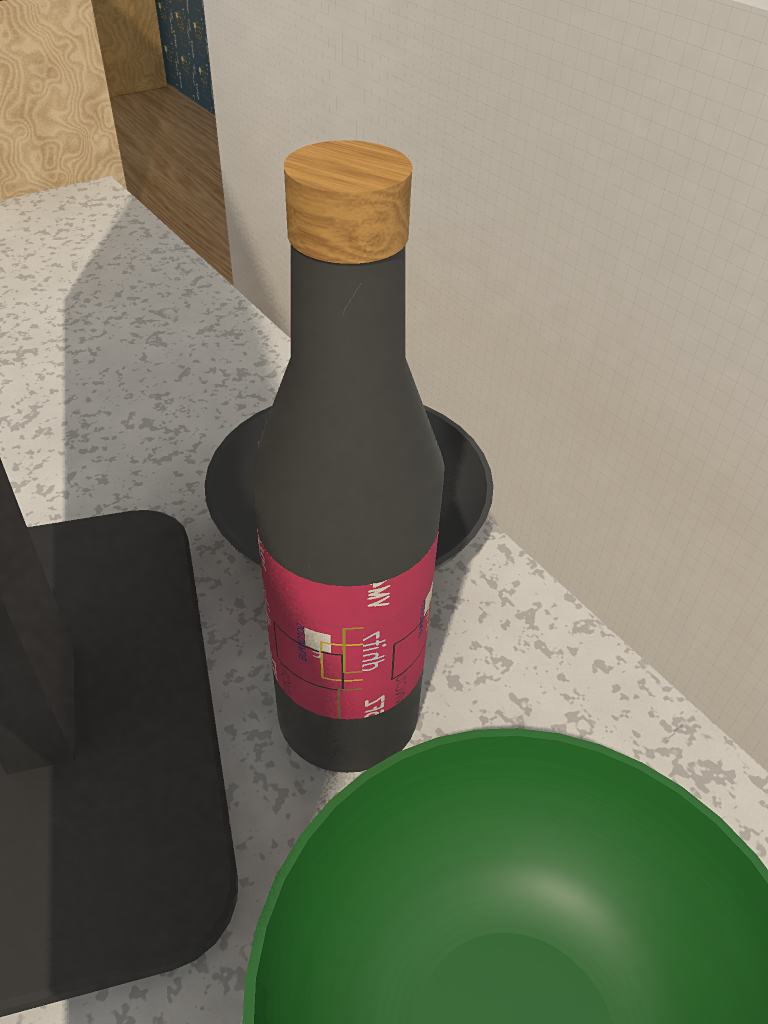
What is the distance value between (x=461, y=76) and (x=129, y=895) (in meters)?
0.46

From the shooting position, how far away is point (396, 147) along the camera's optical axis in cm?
56.9

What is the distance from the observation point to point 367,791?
0.909 feet

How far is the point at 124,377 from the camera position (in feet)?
1.71

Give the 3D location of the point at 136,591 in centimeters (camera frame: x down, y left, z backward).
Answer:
(3.7, 11.4, -38.7)

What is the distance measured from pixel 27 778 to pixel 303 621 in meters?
0.14

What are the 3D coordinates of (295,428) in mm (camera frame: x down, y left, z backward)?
(-23, 24, -231)

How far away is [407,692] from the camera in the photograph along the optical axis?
0.31m

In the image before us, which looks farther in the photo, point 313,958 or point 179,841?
point 179,841

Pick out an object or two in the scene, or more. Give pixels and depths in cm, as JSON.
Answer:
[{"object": "bottle", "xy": [347, 469], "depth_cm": 23.1}]

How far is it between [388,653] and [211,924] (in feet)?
0.36

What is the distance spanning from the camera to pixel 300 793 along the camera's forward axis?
32.9 cm

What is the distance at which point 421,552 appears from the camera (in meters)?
0.26

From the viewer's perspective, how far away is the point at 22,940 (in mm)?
279

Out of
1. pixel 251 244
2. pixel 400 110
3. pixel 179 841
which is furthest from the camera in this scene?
pixel 251 244

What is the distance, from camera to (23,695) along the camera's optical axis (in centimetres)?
29.1

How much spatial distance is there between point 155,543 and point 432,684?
0.497 ft

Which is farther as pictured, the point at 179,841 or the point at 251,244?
the point at 251,244
